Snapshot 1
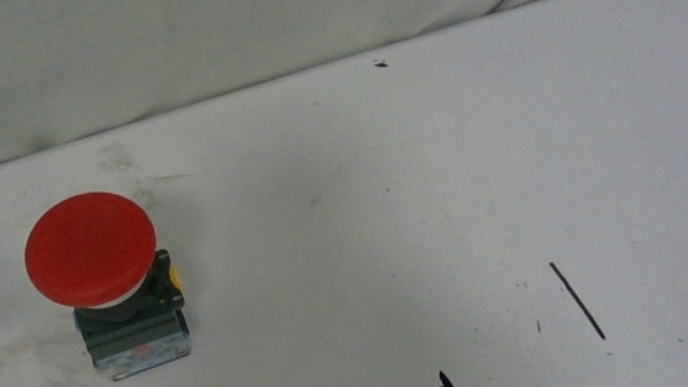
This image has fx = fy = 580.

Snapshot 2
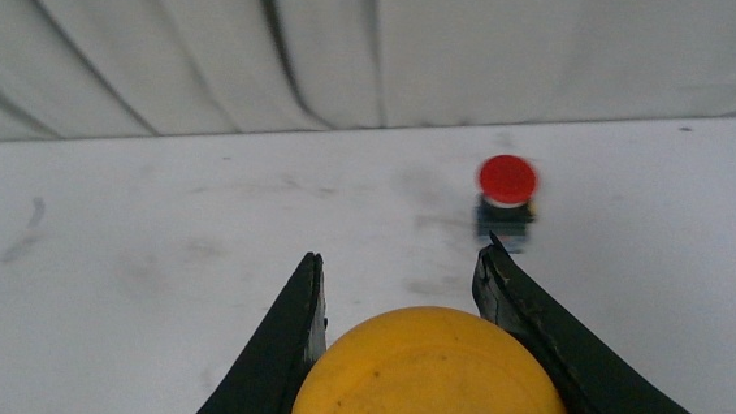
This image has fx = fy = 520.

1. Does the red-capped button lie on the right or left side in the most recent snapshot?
Right
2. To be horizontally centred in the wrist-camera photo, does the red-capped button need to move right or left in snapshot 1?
Right
